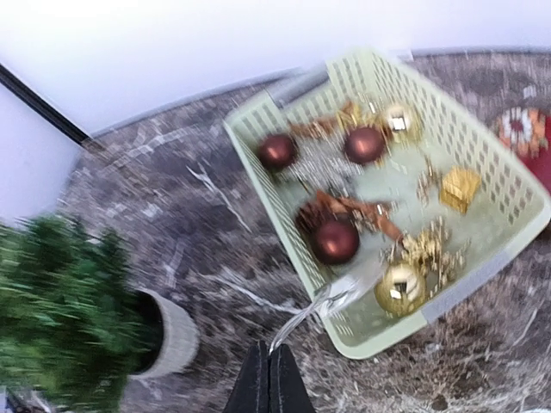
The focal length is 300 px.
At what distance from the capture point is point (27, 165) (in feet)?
1.956

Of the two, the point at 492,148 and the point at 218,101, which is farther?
the point at 218,101

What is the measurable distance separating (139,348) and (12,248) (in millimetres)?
154

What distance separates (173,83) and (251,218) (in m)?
0.370

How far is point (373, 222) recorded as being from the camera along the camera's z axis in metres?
0.298

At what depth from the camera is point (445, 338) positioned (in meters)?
0.223

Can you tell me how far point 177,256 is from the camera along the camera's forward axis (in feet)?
1.282

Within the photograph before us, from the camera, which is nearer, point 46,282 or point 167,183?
point 46,282

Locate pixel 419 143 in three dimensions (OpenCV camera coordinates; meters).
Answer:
(0.181, -0.076, 0.314)

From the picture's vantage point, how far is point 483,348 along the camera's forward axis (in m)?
0.202

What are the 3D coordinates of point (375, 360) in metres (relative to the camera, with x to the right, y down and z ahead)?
(0.103, 0.145, 0.242)

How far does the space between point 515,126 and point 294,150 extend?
11.21 inches

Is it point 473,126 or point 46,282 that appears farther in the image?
point 473,126

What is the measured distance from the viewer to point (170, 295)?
0.368 m

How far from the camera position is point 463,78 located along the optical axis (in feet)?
1.084

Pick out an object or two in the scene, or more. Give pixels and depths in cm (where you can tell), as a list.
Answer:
- clear strand [295, 322]
- basket [250, 155]: 32.8 cm

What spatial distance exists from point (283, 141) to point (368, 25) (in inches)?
9.92

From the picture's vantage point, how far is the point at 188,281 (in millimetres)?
365
